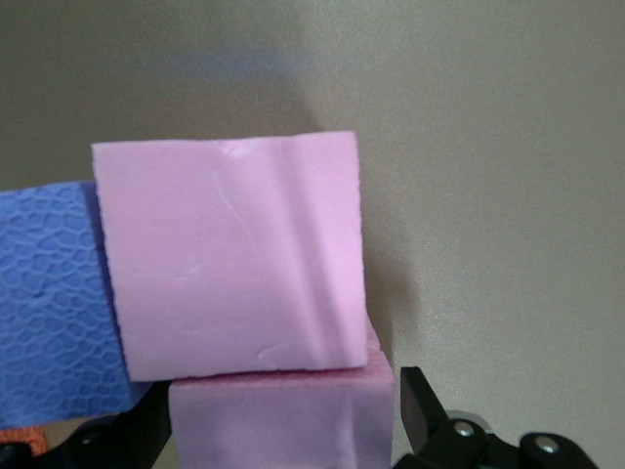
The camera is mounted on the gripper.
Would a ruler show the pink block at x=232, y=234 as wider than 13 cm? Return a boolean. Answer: False
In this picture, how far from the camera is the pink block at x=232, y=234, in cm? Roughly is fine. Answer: Somewhere near 9 cm.
